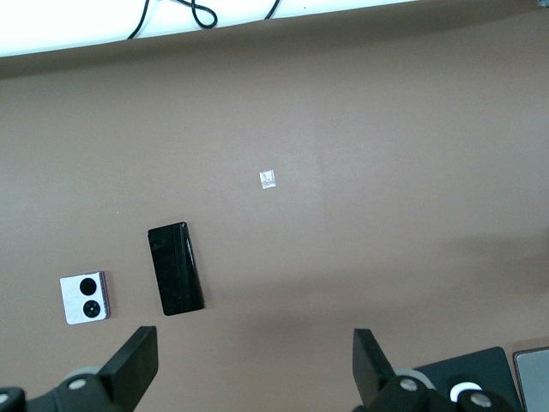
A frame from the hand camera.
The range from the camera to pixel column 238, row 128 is 58.9 cm.
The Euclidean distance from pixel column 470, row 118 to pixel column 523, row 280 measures 28.8 cm.
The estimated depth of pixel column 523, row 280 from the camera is 55.7 cm.
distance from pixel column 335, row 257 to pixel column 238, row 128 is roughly 28.4 cm
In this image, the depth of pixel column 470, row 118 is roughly 56.5 cm.
